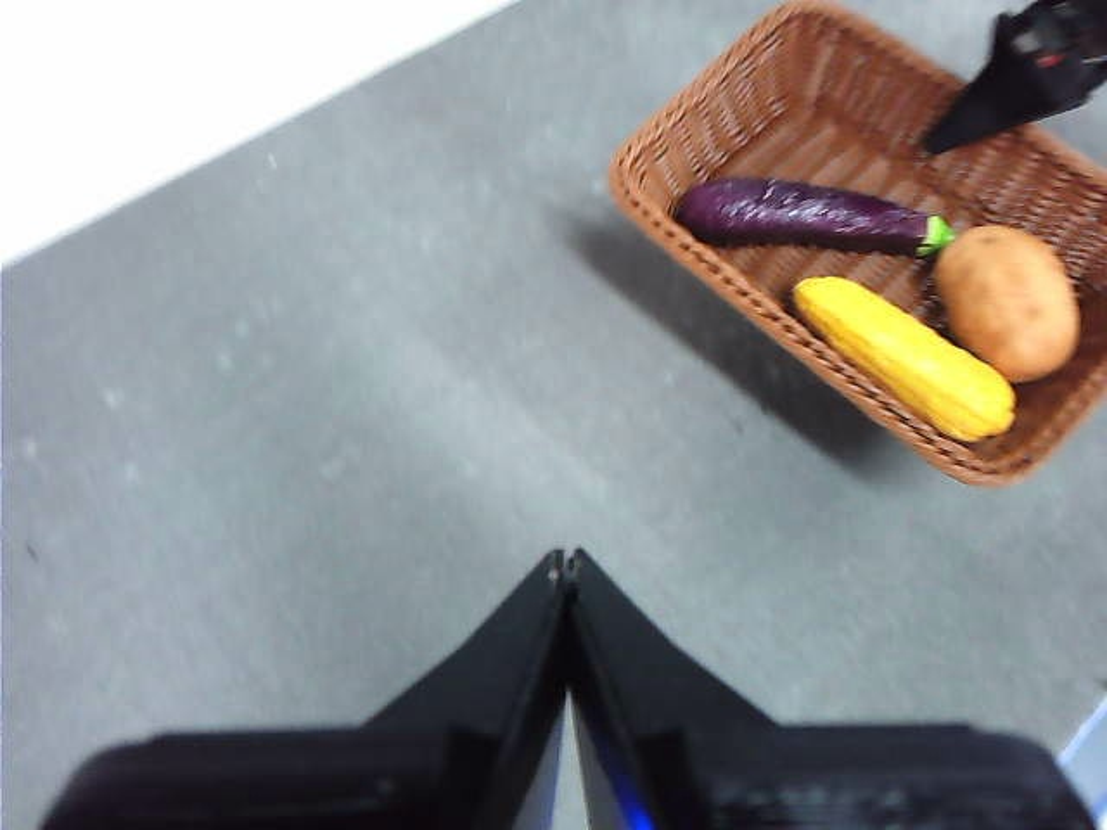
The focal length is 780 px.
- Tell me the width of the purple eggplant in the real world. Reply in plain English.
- Side to side, the width of the purple eggplant is about 41 millimetres.
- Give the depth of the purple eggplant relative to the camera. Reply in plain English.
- Measured from the camera, the purple eggplant is 518 millimetres away.
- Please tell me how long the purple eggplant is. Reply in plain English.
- Taking its longest dimension, the purple eggplant measures about 165 millimetres.
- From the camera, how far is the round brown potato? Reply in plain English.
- The range from the camera to the round brown potato is 454 millimetres.
